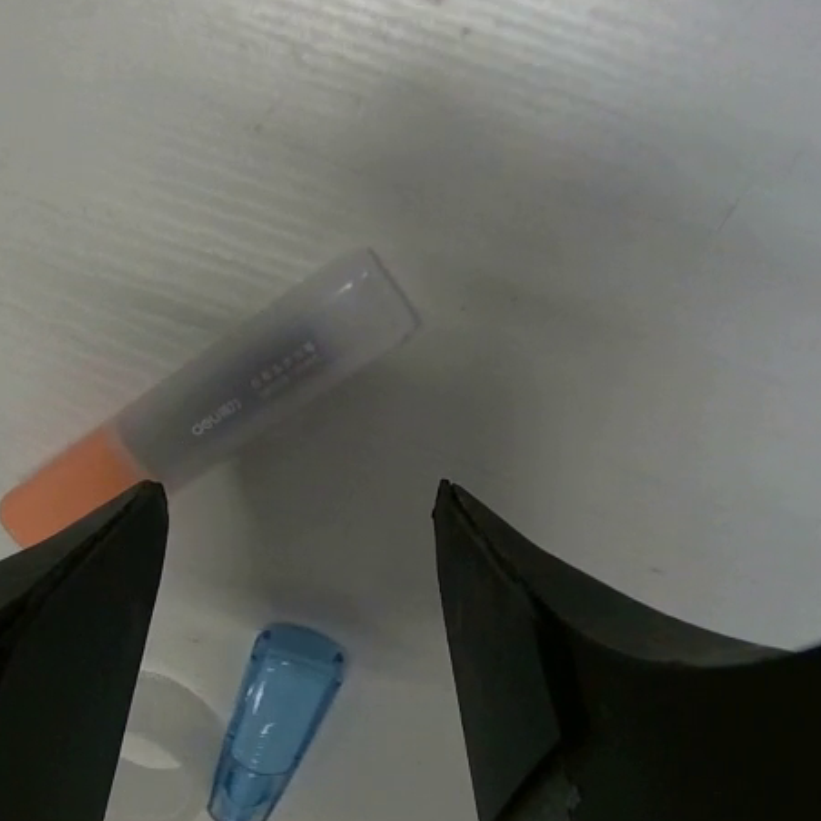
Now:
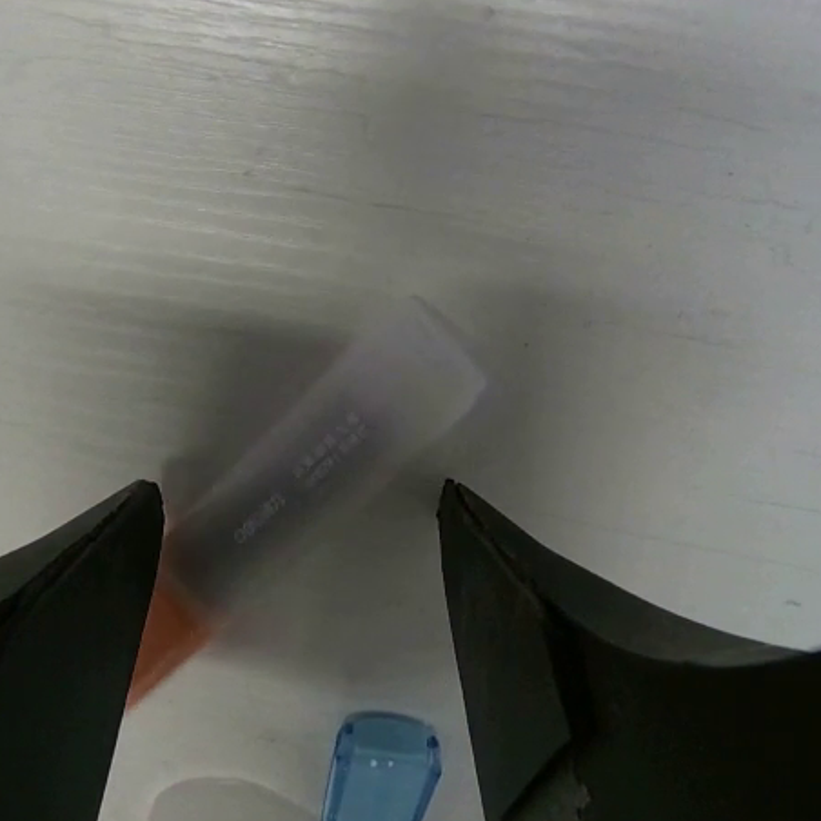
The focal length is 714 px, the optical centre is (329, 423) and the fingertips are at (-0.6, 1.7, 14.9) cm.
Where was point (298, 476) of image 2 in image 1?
[255, 387]
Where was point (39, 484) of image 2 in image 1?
[32, 368]
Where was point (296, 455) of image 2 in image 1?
[257, 369]
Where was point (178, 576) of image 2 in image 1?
[127, 447]
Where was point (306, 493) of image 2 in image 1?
[258, 399]
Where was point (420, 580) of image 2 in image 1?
[347, 503]
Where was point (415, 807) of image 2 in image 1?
[314, 710]
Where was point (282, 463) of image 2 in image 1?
[244, 375]
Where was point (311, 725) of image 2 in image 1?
[232, 630]
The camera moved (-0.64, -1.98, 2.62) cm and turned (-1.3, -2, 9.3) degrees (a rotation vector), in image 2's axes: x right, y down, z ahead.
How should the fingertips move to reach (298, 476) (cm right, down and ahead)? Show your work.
Same point in image 1: (255, 387)
Lens distortion: small
With the camera's turn undone = (255, 387) rotated by (1.3, 2, -9.3) degrees = (274, 381)
Shift in y = 381 − 476 = -95 px
Pixels from centre = 381 − 423 = -42 px
Depth = (focal length × move down − pixels from centre × move ahead) ÷ shift = (714 × (-1.98) − (-42) × 2.62) ÷ (-95) = (-1413.72 − (-110.04)) ÷ (-95) = -1303.68 ÷ (-95) = 13.7 cm
Right of the camera = (x − centre x) × depth ÷ focal length = (298 − 329) × 13.7 ÷ 714 = -0.6 cm
Down from the camera = (y − centre y) × depth ÷ focal length = (476 − 423) × 13.7 ÷ 714 = 1.0 cm
Offset = (right, down, depth) − fingertips = (-0.6, 1.0, 13.7) − (-0.6, 1.7, 14.9) = (0.0, -0.7, -1.2) cm
Is that point where the fingertips would close? maybe
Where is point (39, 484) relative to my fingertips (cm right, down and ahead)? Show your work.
Same point in image 1: (32, 368)
Lens distortion: small
With the camera's turn undone = (32, 368) rotated by (1.3, 2, -9.3) degrees = (54, 399)
Shift in y = 399 − 484 = -85 px
Pixels from centre = 399 − 423 = -24 px
Depth = (focal length × move down − pixels from centre × move ahead) ÷ shift = (714 × (-1.98) − (-24) × 2.62) ÷ (-85) = (-1413.72 − (-62.88)) ÷ (-85) = -1350.84 ÷ (-85) = 15.9 cm
Right of the camera = (x − centre x) × depth ÷ focal length = (39 − 329) × 15.9 ÷ 714 = -6.5 cm
Down from the camera = (y − centre y) × depth ÷ focal length = (484 − 423) × 15.9 ÷ 714 = 1.4 cm
Offset = (right, down, depth) − fingertips = (-6.5, 1.4, 15.9) − (-0.6, 1.7, 14.9) = (-5.9, -0.3, 1.0) cm
Is that point where the fingertips would close? no
